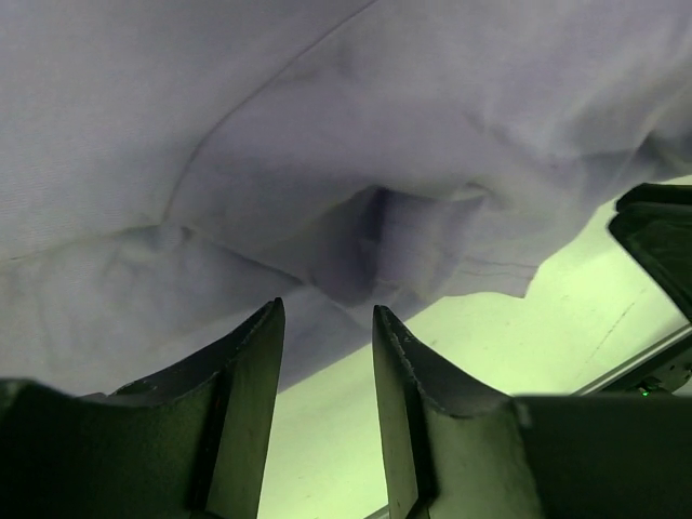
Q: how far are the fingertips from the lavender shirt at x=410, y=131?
~6.8 cm

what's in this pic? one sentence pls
A wrinkled greyish-purple piece of fabric, probably a garment, lies on a pale surface in front of two dark gripper fingers.

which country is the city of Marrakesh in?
Morocco

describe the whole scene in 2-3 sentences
A rumpled greyish-purple cloth with visible seams and folds covers most of the upper part of the view. It rests on a pale, slightly greenish surface. Two dark gripper fingers reach in from the bottom, and another dark object is partly visible at the right edge.

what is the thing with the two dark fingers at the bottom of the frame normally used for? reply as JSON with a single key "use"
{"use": "grasping and holding objects"}

